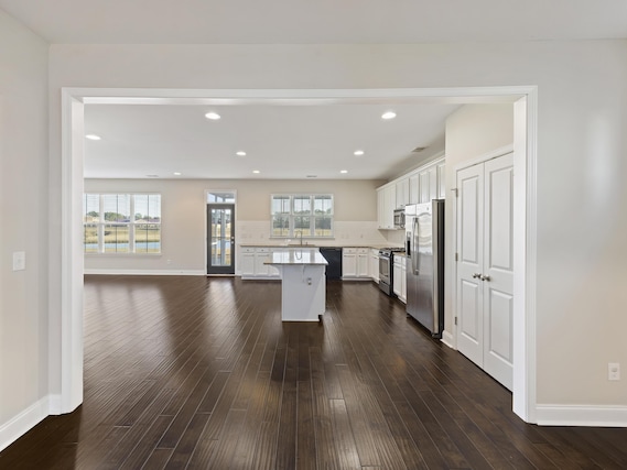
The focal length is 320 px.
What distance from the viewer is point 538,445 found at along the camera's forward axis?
6.83 feet

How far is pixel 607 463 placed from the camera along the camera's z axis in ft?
6.34

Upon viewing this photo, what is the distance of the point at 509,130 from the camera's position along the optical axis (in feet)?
9.21

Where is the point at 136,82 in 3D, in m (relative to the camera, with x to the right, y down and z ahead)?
(-1.32, -1.13, 2.29)

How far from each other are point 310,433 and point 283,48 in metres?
2.69

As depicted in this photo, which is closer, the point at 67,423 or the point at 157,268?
the point at 67,423

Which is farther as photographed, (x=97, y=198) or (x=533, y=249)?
(x=97, y=198)

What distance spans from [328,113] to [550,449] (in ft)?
11.7

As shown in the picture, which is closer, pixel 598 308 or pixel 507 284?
pixel 598 308

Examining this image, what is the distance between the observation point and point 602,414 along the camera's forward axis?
2.33m

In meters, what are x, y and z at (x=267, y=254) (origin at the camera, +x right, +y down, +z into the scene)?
(-1.25, 0.53, 8.39)

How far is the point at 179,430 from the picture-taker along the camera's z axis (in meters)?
2.08

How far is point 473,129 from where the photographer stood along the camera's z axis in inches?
132

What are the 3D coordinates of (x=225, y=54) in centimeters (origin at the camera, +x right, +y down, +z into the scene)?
(-65, -133, 231)

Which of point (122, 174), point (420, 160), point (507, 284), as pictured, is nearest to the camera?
point (507, 284)

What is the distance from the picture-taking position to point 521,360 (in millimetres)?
2374

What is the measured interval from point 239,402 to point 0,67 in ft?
9.10

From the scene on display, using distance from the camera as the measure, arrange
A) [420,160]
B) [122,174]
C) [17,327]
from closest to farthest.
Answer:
[17,327]
[420,160]
[122,174]

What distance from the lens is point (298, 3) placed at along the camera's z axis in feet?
6.23

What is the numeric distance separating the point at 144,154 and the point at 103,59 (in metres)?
3.97

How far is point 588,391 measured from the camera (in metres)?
2.35

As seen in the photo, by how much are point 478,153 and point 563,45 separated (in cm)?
106

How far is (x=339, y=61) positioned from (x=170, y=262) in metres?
8.21
